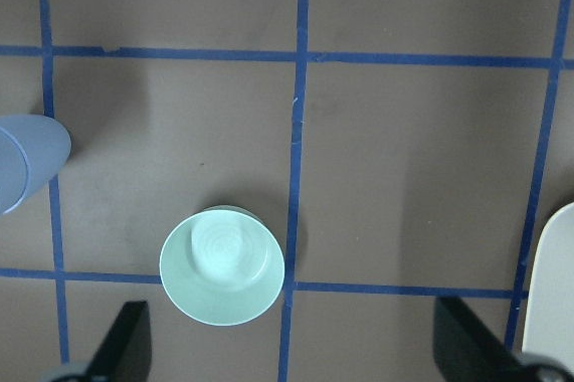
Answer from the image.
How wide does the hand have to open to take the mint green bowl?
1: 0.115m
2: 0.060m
1
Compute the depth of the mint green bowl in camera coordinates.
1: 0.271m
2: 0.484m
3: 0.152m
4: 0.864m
2
